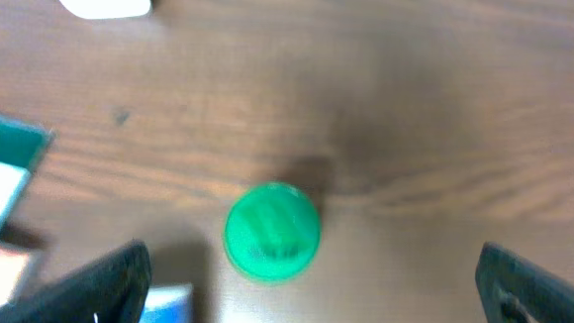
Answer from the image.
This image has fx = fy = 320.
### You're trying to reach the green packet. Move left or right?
left

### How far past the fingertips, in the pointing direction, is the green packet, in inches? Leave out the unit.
8.4

